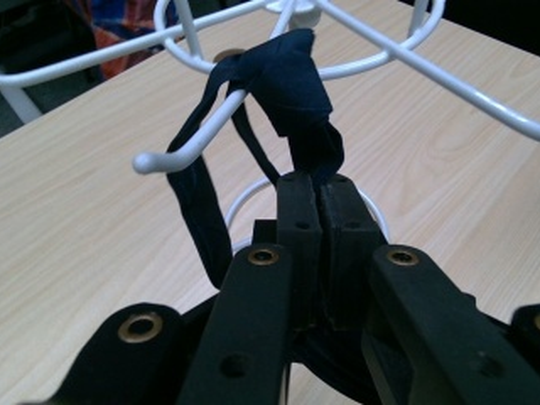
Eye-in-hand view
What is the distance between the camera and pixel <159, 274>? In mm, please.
around 293 millimeters
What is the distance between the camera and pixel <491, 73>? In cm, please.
around 41.7 centimeters
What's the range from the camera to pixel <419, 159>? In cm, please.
around 34.5 centimeters
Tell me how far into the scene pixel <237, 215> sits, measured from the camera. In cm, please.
around 32.0 centimeters
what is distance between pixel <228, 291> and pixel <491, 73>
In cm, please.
around 47.3 centimeters
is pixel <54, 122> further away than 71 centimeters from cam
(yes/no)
no
